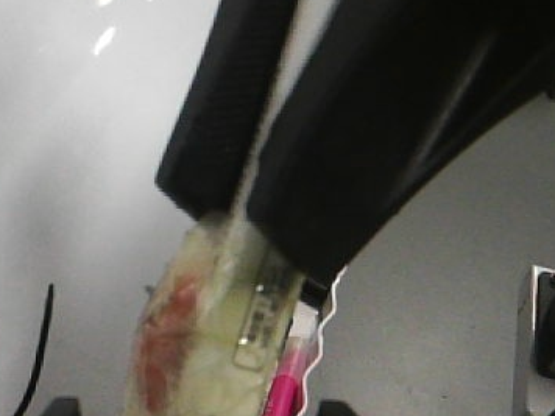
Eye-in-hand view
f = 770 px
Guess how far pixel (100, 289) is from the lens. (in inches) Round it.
About 10in

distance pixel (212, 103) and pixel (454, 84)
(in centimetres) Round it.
About 4cm

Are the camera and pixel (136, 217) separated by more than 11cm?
Yes

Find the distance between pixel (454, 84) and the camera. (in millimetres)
About 133mm

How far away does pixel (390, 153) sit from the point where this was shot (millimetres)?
About 131mm

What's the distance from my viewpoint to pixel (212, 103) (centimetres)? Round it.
About 14cm

